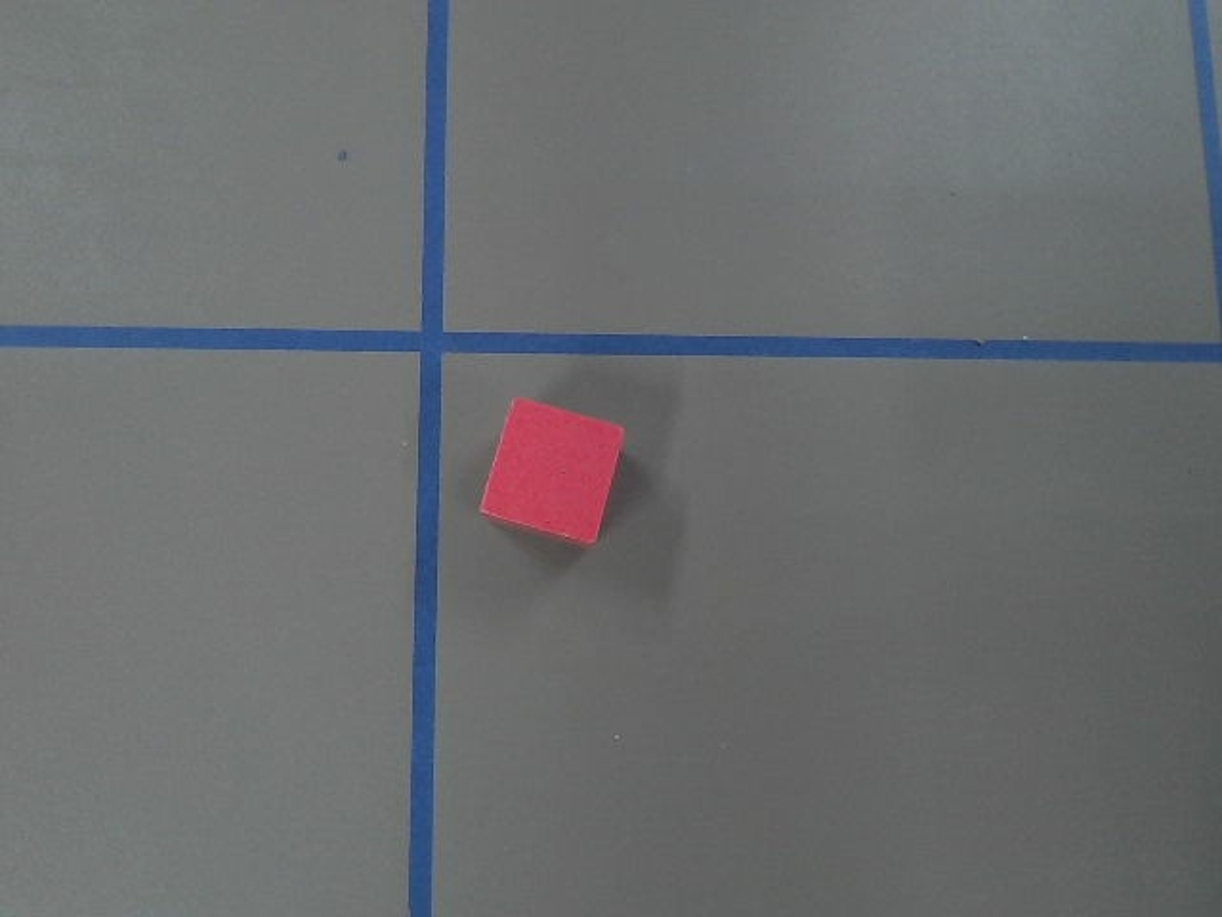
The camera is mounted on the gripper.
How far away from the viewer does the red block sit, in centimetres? 36.8 cm
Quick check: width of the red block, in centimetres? 4.9 cm
